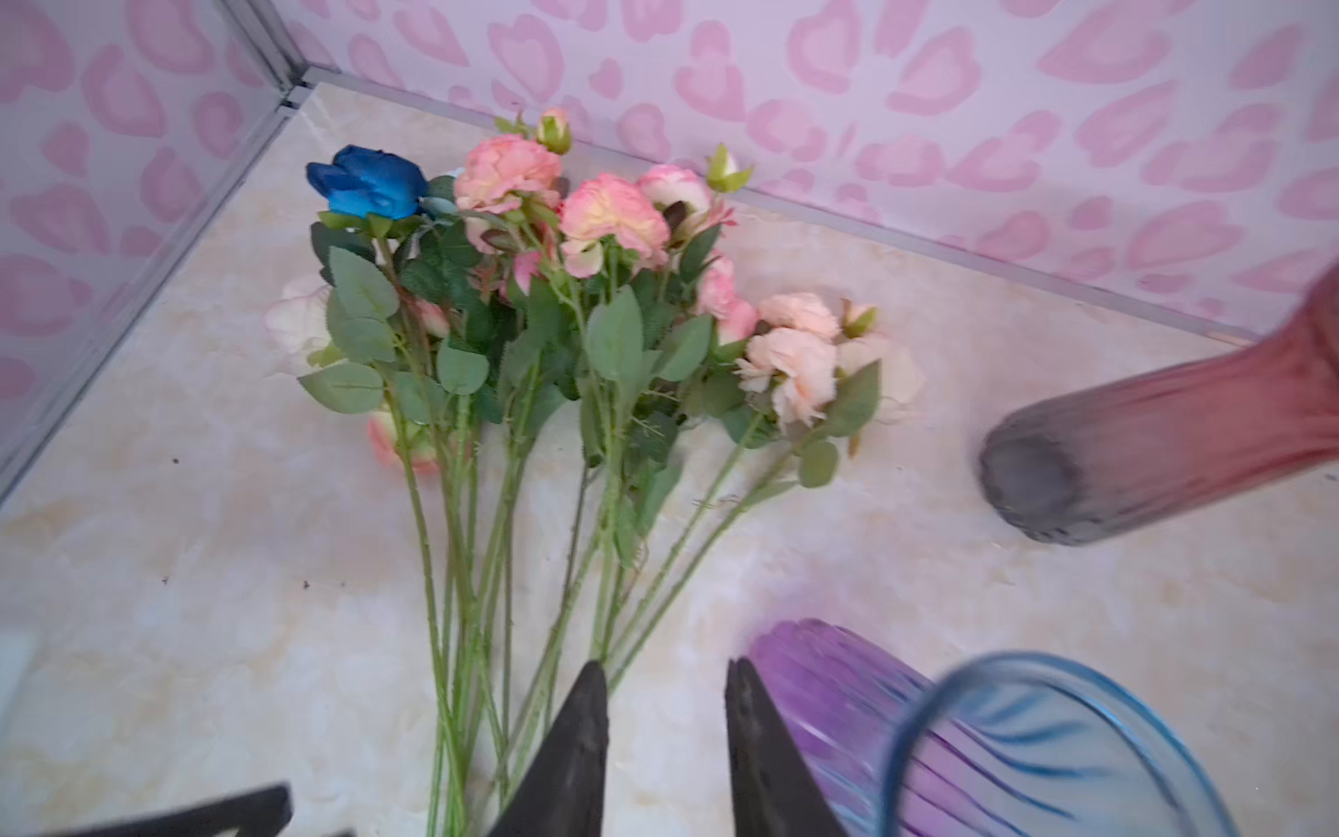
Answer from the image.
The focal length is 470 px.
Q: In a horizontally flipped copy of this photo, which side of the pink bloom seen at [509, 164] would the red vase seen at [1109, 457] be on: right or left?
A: left
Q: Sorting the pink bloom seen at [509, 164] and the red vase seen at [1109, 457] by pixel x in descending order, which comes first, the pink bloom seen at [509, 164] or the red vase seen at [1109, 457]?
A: the red vase
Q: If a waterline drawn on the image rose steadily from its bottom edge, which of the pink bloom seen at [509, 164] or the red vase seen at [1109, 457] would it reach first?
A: the red vase
